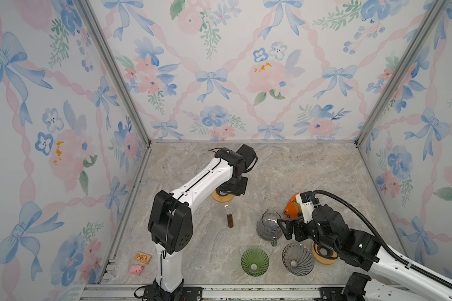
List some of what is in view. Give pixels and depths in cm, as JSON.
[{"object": "green glass dripper cone", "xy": [254, 262], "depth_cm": 82.7}, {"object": "grey glass dripper cone", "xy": [297, 257], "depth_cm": 82.0}]
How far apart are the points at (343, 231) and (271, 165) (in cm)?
61.1
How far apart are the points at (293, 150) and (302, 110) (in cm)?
21.9
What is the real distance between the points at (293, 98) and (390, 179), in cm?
59.3
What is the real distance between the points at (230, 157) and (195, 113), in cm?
60.1
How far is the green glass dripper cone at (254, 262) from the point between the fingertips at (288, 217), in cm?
21.7
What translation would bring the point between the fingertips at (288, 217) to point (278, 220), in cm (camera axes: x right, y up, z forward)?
-3.9, 0.1, -3.8
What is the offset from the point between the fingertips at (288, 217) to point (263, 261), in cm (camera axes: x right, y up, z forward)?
-8.6, -15.9, 1.4
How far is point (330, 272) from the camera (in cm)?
82.0
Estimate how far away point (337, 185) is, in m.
1.070
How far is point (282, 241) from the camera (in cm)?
89.2
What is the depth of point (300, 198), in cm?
69.0
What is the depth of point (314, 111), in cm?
115.0
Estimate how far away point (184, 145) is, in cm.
123.4
